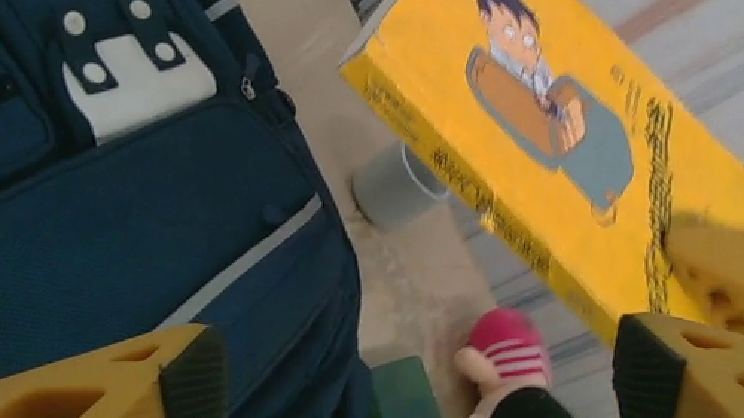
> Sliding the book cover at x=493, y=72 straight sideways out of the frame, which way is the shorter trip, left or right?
right
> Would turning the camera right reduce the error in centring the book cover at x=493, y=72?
yes
